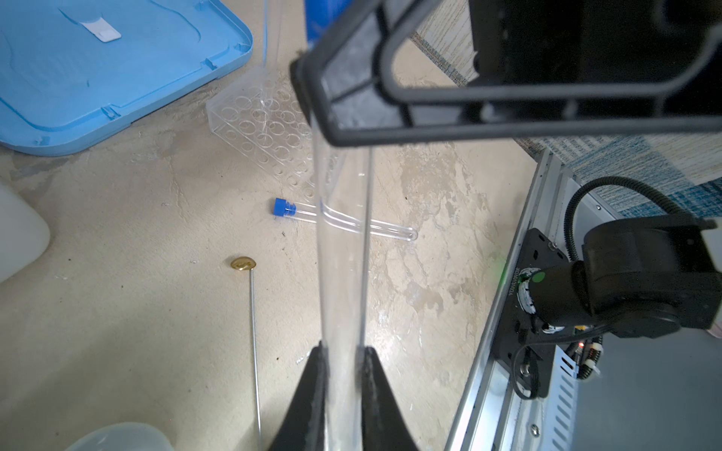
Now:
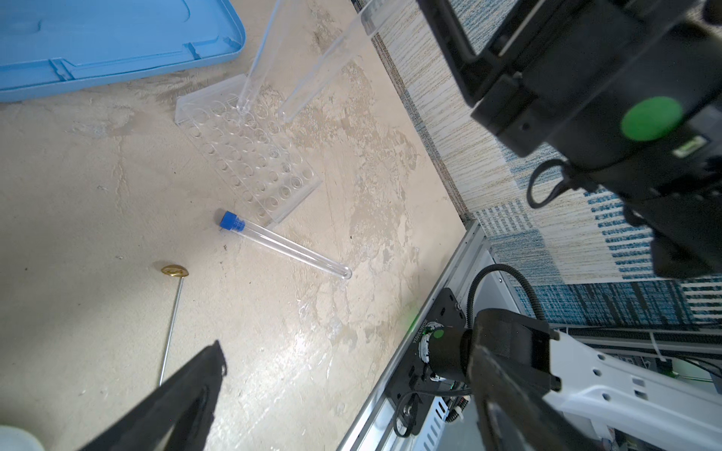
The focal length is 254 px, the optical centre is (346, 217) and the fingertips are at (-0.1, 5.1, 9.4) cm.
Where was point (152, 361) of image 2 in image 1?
[243, 352]
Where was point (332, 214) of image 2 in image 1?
[379, 179]
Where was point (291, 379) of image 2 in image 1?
[382, 353]
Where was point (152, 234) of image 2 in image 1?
[216, 235]
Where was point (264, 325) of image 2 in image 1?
[340, 302]
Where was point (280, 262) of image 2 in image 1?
[340, 237]
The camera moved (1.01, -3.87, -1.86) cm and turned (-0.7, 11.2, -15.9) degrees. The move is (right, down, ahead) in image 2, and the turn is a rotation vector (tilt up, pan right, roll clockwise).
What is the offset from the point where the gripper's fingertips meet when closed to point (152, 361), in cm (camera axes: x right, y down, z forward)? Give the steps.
Same point in image 1: (243, 352)
Lens distortion: small
Corrected for the turn = (243, 352) rotated by (0.7, -11.2, 15.9) degrees = (142, 320)
Shift in y = 320 - 361 = -41 px
Pixels from centre = 320 - 217 = 103 px
Depth = (focal length × move down - pixels from centre × move ahead) / shift = (254 × (-3.87) - 103 × (-1.86)) / (-41) = (-982.98 - (-191.58)) / (-41) = -791.4 / (-41) = 19.3 cm
Right of the camera ≈ -14.8 cm
Down from the camera ≈ 10.3 cm
From the fingertips = (right, down, depth) - fingertips = (-14.8, 10.3, 19.3) - (-0.1, 5.1, 9.4) = (-14.7, 5.2, 9.9) cm
Between the fingers? no
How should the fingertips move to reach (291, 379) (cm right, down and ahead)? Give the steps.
Same point in image 1: (382, 353)
Lens distortion: small, but non-square pixels can throw off triangulation
Depth ≈ 25.3 cm
Right of the camera ≈ -5.5 cm
Down from the camera ≈ 15.2 cm
From the fingertips = (right, down, depth) - fingertips = (-5.5, 15.2, 25.3) - (-0.1, 5.1, 9.4) = (-5.4, 10.1, 15.9) cm
Between the fingers? no
